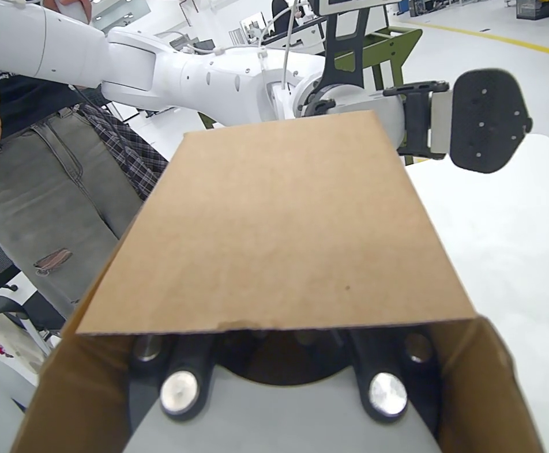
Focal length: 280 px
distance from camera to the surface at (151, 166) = 72.6 cm
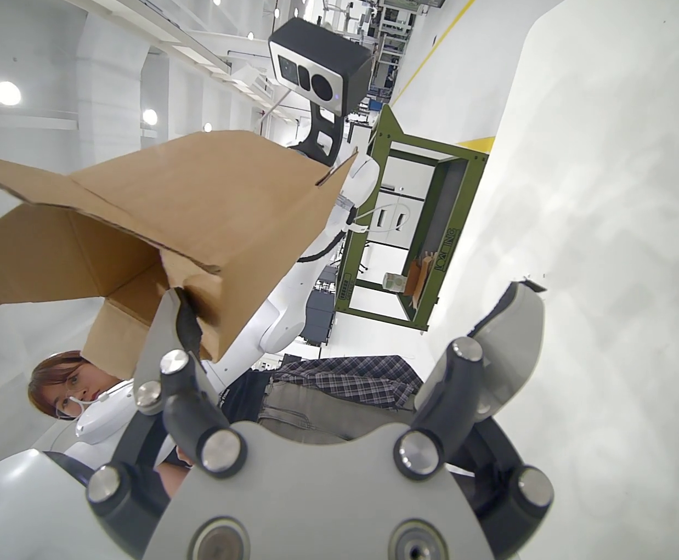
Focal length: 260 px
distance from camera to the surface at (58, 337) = 331.8 cm
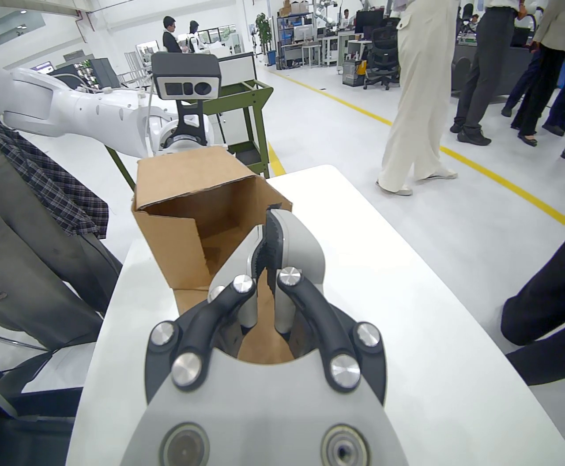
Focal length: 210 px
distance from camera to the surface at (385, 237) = 42.3 cm
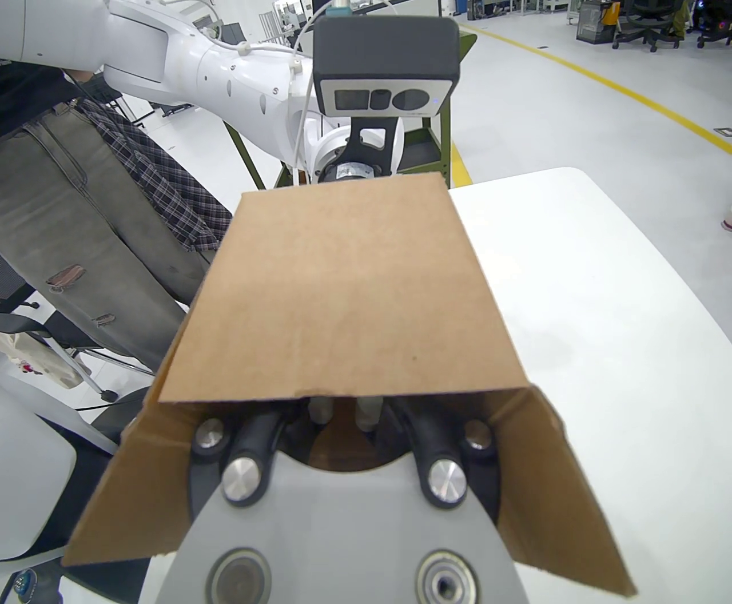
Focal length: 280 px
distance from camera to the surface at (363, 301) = 7.8 cm
